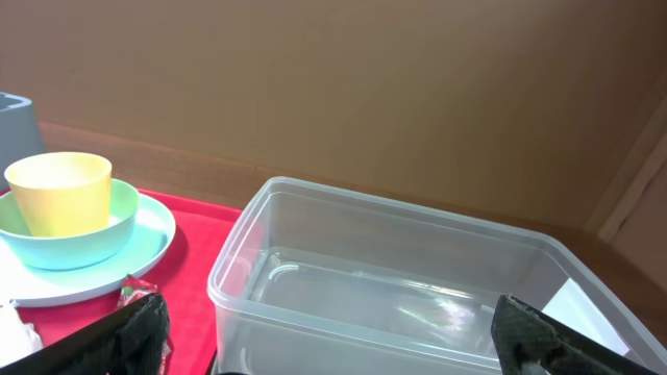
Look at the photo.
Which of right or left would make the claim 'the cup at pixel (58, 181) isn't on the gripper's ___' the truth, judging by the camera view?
right
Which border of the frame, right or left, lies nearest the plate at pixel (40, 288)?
left
